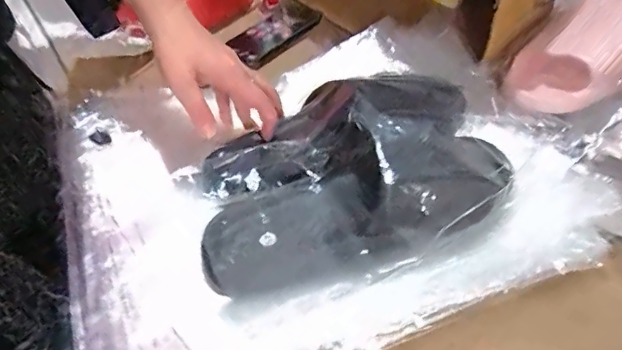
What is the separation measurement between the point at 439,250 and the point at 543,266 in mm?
83

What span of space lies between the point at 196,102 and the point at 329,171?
14.1 centimetres

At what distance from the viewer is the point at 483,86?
0.52 m

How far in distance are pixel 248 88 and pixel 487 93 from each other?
0.855ft

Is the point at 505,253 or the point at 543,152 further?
the point at 543,152

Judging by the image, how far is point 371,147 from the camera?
1.240 feet

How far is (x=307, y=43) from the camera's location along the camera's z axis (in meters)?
0.72

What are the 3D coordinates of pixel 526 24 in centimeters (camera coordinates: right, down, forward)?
(24.6, -17.1, 53.5)

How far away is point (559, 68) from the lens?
0.44m

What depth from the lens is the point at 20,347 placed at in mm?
441

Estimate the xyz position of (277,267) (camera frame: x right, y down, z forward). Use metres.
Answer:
(-0.026, 0.072, 0.364)

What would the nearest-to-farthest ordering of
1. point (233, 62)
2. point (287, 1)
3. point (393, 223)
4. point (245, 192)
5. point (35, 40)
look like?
point (393, 223) → point (245, 192) → point (233, 62) → point (35, 40) → point (287, 1)

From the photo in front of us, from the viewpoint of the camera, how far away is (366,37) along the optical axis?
0.56m

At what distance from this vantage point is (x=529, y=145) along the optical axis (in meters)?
0.44

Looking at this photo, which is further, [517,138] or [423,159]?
[517,138]

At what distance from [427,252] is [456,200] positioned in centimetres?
4.5

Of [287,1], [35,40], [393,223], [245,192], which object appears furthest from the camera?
[287,1]

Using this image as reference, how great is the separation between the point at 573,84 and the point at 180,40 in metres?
0.36

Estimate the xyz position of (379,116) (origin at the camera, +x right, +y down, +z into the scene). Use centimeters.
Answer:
(5.6, -4.8, 38.5)

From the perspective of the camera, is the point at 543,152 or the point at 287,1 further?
the point at 287,1

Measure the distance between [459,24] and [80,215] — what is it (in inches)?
17.90

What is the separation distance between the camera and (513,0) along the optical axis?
1.792ft

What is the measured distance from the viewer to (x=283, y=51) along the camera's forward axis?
0.75 meters
